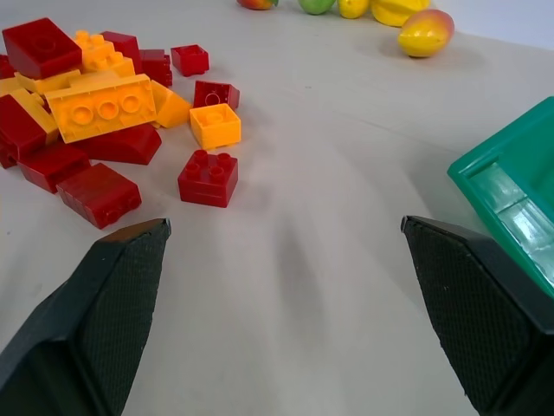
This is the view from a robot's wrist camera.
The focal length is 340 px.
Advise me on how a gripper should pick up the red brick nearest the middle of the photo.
Line up the fingers with two opposite flat sides of the brick, close them gently, and lift straight up without bumping the neighbouring bricks.

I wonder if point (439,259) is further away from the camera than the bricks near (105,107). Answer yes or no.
No

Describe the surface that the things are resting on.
They are resting on a smooth, plain light grey or off-white surface.

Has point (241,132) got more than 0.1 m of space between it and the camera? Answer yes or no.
Yes

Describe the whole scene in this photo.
A pile of red and yellow-orange toy building bricks lies at the upper left, with a few loose ones beside it. Several small fruit-like items sit along the top, and part of a green plastic container shows at the right. Two dark gripper fingers reach in from the lower corners.

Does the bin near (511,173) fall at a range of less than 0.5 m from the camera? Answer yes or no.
Yes

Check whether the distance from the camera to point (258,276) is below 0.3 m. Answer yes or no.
Yes

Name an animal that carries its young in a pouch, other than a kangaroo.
A wombat carries its young in a pouch.

